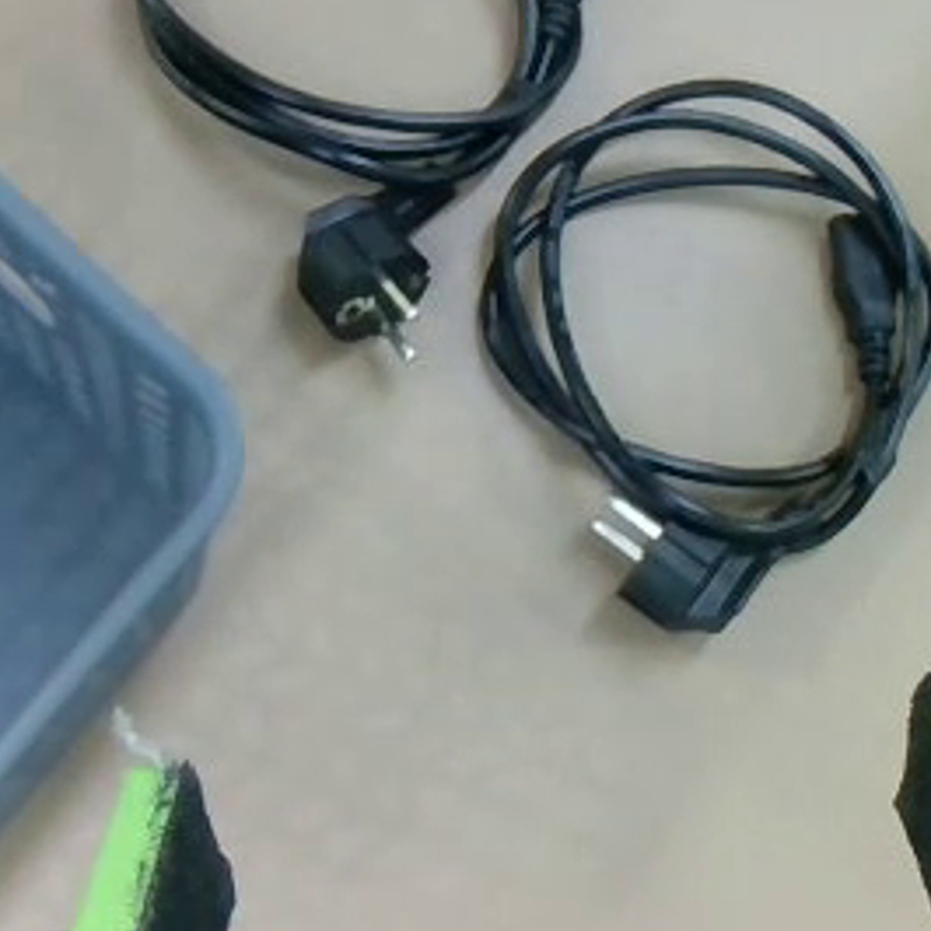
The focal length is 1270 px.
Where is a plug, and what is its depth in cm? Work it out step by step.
Pixel: (687, 582)
Opposite edges: (653, 619), (686, 531)
Span in pixels = sqrt((686 - 653)**2 + (619 - 531)**2) = 94 px
Real span ~ 2.8 cm
Depth = focal length * real span / span in pixels = 1270 * 2.8 / 94 = 37.8 cm
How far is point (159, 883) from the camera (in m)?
0.12
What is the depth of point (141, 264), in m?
0.39
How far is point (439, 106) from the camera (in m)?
0.42
